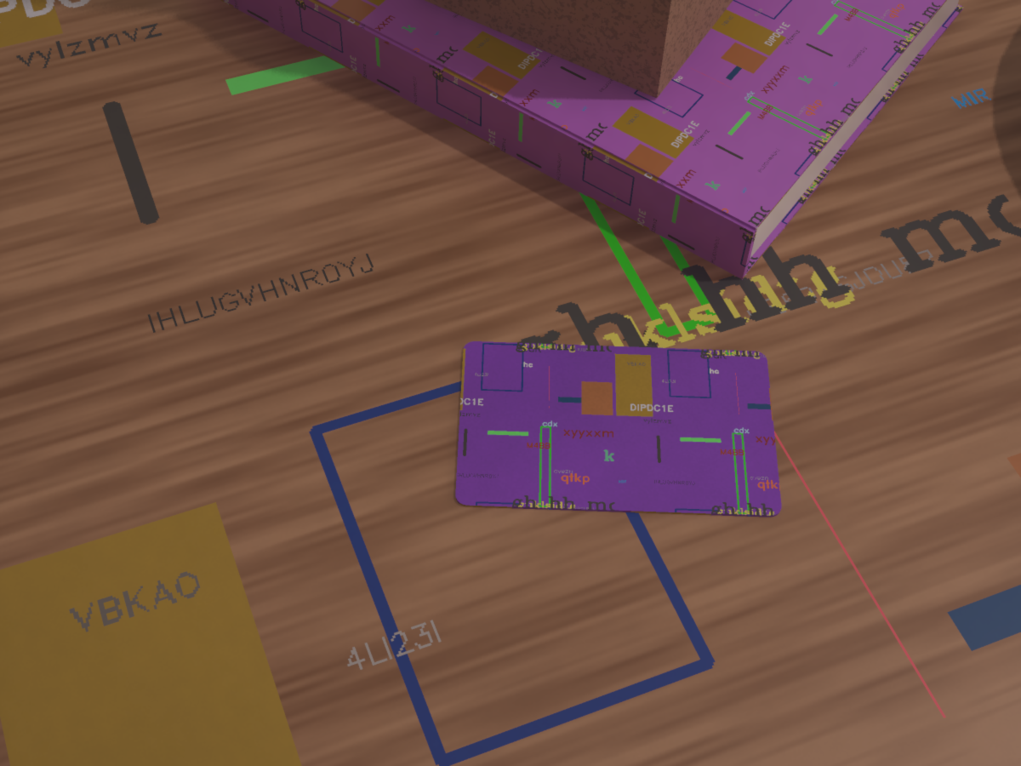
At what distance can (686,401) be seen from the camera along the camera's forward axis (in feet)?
1.322

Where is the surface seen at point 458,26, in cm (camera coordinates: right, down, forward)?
(-1.6, -11.2, 45.9)

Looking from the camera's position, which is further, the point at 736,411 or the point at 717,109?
the point at 717,109

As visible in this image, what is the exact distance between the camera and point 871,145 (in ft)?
1.523

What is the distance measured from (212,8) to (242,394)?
162 mm

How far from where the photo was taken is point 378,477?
1.269 feet

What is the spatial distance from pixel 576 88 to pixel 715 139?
0.046 metres

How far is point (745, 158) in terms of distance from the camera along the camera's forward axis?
0.429 meters

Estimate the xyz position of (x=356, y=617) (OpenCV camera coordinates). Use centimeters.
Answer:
(-3.8, 5.8, 36.3)

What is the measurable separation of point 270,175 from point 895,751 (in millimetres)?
247

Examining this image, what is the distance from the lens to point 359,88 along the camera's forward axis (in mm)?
473

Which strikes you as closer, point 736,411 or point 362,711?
point 362,711

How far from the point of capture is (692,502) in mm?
384

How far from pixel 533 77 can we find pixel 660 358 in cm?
10.0

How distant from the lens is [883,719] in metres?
0.351

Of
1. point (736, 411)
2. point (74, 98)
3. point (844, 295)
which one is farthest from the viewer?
point (74, 98)

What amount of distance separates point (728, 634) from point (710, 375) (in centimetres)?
7.9

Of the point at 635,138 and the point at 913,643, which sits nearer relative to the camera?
the point at 913,643

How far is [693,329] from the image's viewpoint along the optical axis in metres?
0.419

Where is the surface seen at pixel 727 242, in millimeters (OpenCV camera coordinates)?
(63, -41, 423)

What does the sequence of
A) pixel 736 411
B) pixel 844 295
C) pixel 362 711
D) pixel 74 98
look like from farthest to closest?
pixel 74 98 → pixel 844 295 → pixel 736 411 → pixel 362 711

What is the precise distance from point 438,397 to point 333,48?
0.459 ft

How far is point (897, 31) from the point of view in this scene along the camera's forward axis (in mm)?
464
